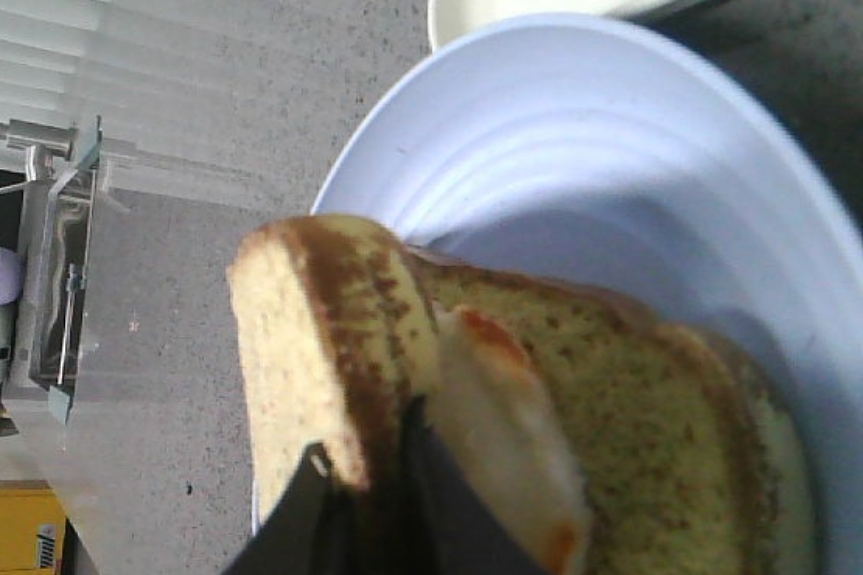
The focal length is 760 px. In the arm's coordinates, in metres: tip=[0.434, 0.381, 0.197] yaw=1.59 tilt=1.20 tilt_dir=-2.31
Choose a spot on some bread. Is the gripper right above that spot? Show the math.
Bread: at (317, 331)
Spot straight below the gripper: (559, 502)
Offset right in the image ≈ 0.013 m (as if seen from straight overhead; perspective puts the point's pixel left of the landing spot)
Offset up in the image ≈ 0.021 m
Image right, in the arm's axes = (cos(yaw), sin(yaw)) = (cos(1.59), sin(1.59)) = (-0.019, 1.000)
Image up, in the arm's axes = (-sin(yaw), cos(yaw)) = (-1.000, -0.019)
Move = offset right * image right + offset up * image up = 0.013 * (-0.019, 1.000) + 0.021 * (-1.000, -0.019) = (-0.021, 0.013) m
New position = tip + move = (0.434, 0.381) + (-0.021, 0.013) = (0.413, 0.394) m
Length of the move = sqrt((-0.021)^2 + 0.013^2) = 0.025 m
Lined up (within 0.02 m)? 0.025 >= 0.02, so no
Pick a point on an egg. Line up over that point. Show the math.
Egg: at (490, 400)
Spot straight below the gripper: (559, 502)
Offset right in the image ≈ -0.003 m
Offset up in the image ≈ 0.017 m
Image right, in the arm's axes = (cos(yaw), sin(yaw)) = (cos(1.59), sin(1.59)) = (-0.019, 1.000)
Image up, in the arm's axes = (-sin(yaw), cos(yaw)) = (-1.000, -0.019)
Move = offset right * image right + offset up * image up = -0.003 * (-0.019, 1.000) + 0.017 * (-1.000, -0.019) = (-0.017, -0.003) m
New position = tip + move = (0.434, 0.381) + (-0.017, -0.003) = (0.417, 0.378) m
Length of the move = sqrt((-0.017)^2 + (-0.003)^2) = 0.017 m
Lined up before moving (within 0.02 m)? 0.017 < 0.02, so yes
